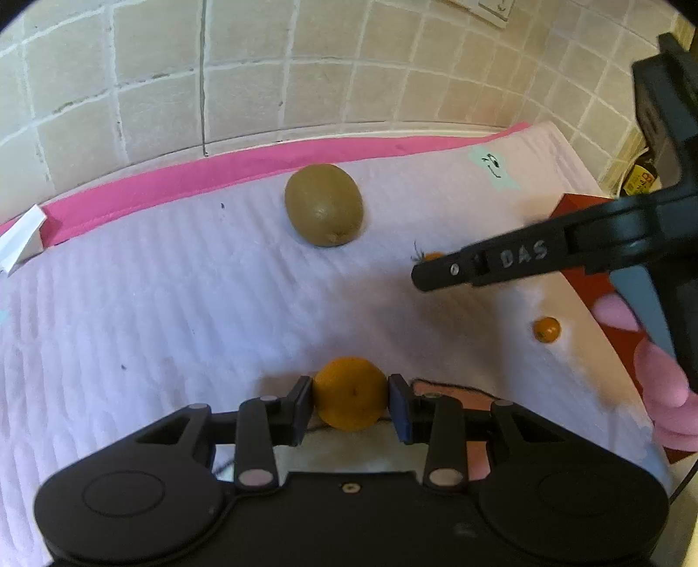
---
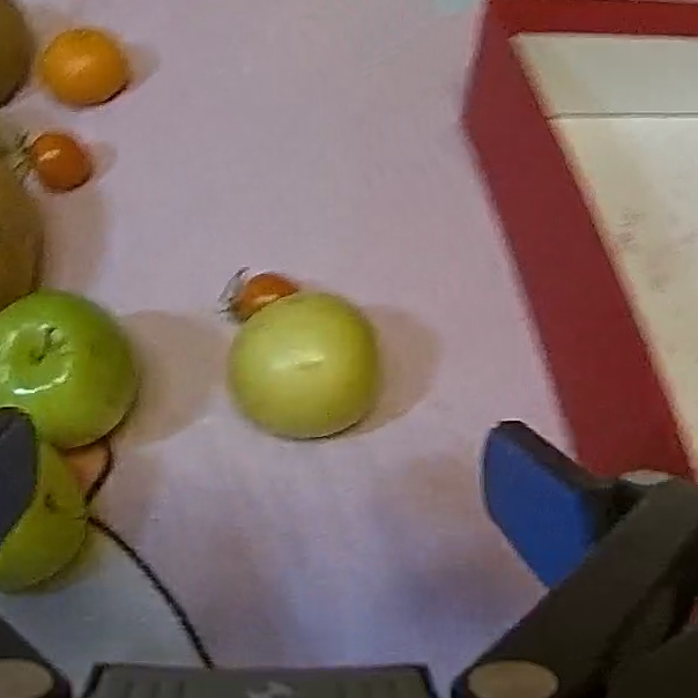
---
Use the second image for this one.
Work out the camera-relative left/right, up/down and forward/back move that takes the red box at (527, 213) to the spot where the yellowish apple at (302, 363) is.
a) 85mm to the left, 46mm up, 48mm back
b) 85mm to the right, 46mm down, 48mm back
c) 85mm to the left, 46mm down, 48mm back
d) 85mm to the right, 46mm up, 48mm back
c
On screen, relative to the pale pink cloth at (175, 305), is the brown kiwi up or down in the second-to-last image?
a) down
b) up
b
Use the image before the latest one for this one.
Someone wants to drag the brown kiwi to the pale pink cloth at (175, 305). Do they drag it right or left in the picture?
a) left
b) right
a
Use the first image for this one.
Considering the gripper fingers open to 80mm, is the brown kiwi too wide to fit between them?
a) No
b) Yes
a
